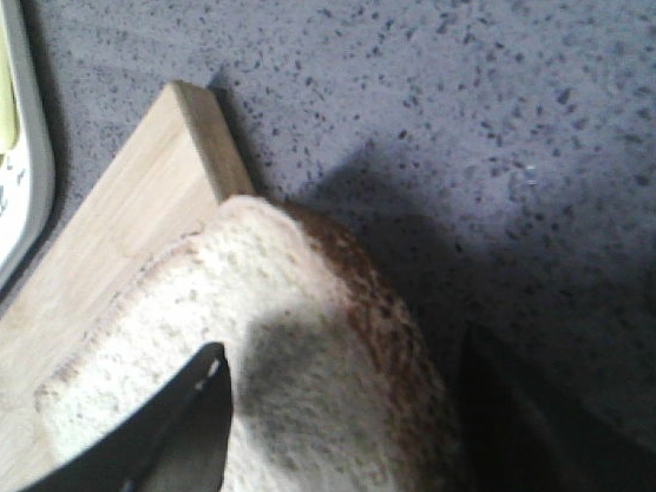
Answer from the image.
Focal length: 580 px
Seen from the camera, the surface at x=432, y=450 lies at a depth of 4 in.
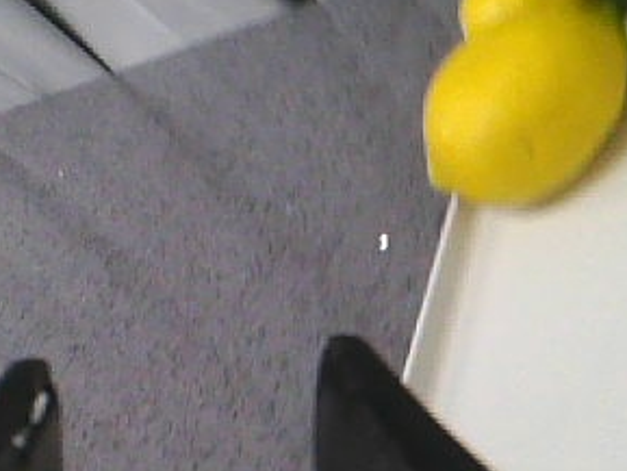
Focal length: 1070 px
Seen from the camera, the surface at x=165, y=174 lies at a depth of 25 in.
